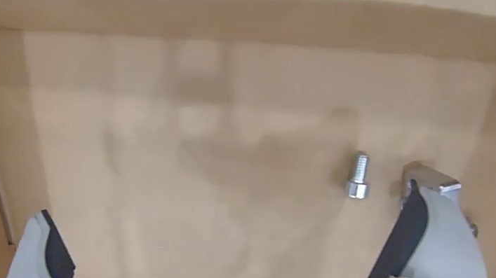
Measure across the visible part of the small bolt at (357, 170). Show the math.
Real size ≈ 2.3 cm
Endpoints: (356, 199), (359, 152)
Size in the image = √((359 − 356)² + (199 − 152)²) = 47 px
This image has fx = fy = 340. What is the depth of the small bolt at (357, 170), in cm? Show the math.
Depth = focal length × real size ÷ size in the image = 340 × 2.3 ÷ 47 = 16.6 cm
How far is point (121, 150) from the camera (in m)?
0.176
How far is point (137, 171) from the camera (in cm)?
18.1
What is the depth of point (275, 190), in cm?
17.9
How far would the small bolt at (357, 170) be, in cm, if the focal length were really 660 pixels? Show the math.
Depth = focal length × real size ÷ size in the image = 660 × 2.3 ÷ 47 = 32.3 cm
